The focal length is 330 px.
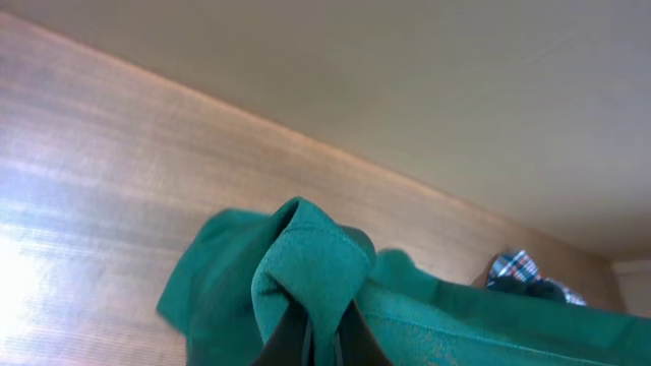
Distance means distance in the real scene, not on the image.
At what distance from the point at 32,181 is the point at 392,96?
0.448 meters

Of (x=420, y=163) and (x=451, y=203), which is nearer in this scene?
(x=420, y=163)

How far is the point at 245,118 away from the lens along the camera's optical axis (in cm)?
52.5

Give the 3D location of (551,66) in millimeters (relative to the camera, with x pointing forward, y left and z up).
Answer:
(389, -269, 140)

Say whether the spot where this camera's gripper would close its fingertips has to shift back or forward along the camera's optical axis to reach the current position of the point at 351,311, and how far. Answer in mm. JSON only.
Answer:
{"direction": "back", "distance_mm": 21}

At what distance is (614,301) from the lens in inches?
31.81

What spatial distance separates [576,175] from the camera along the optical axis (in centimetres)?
56.8

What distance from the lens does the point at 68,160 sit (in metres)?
0.386

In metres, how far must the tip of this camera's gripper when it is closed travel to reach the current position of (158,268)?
0.354

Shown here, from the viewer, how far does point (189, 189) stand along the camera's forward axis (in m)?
0.438

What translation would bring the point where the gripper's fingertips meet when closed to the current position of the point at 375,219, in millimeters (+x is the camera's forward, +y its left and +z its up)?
(470, -86, -26)

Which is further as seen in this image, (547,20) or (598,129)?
(598,129)

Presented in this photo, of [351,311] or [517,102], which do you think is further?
[517,102]

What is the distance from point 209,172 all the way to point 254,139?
3.68 inches

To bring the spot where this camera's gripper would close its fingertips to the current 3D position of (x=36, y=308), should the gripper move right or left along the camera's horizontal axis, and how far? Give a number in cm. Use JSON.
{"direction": "left", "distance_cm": 28.3}

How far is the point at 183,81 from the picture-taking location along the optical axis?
491 millimetres

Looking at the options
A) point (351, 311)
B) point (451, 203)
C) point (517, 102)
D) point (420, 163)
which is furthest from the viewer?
point (451, 203)

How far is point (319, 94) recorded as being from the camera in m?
0.479

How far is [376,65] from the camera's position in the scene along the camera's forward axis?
1.386 feet

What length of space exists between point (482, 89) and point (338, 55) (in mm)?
196

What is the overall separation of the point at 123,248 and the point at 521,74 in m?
0.518

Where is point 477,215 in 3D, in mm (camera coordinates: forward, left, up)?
(697, -321, -66)

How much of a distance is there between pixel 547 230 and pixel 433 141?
0.445m

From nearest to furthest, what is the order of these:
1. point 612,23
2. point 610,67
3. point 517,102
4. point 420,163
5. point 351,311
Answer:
point 351,311 → point 612,23 → point 610,67 → point 517,102 → point 420,163

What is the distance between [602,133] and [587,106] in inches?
2.85

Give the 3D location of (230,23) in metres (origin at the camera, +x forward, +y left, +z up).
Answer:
(0.396, 0.116, 0.194)

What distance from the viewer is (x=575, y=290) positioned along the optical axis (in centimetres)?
75.1
